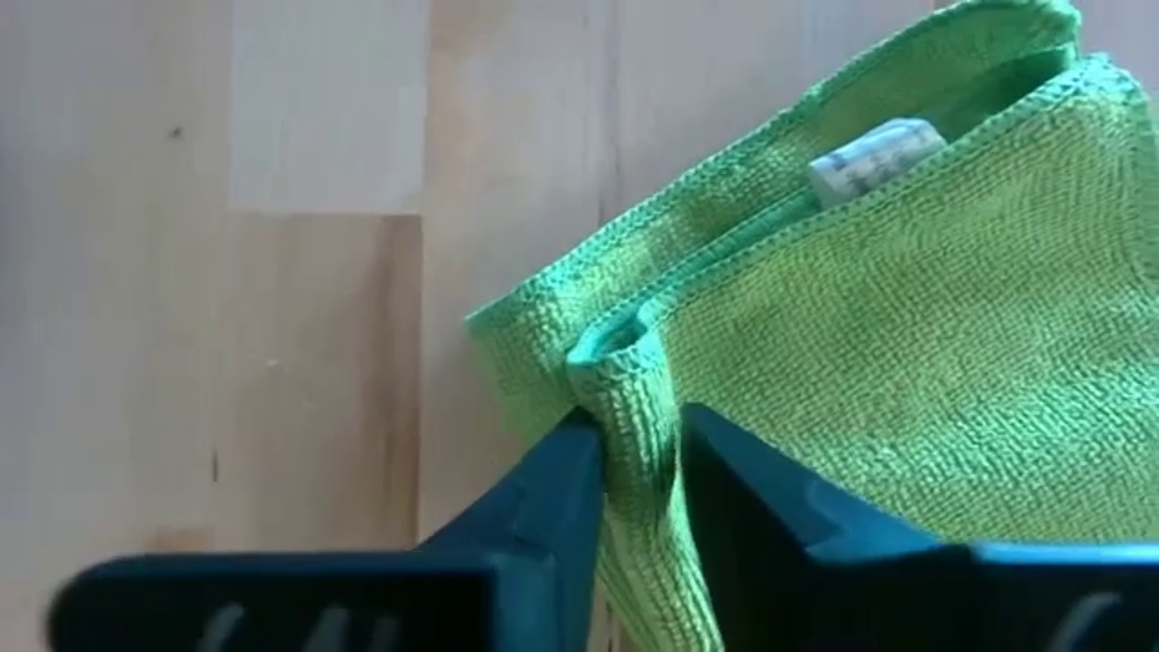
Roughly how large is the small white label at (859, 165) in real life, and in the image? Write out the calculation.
True size ~ 2.7 cm
Endpoints: (815, 189), (934, 126)
Apparent size = sqrt((934 - 815)**2 + (189 - 126)**2) = 135 px
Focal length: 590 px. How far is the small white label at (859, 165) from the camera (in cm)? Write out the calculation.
Depth = focal length * true size / apparent size = 590 * 2.7 / 135 = 11.8 cm
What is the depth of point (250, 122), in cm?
13.3
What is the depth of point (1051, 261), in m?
0.124
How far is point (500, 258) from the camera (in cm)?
13.5
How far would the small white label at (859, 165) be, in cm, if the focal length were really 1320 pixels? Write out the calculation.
Depth = focal length * true size / apparent size = 1320 * 2.7 / 135 = 26.4 cm
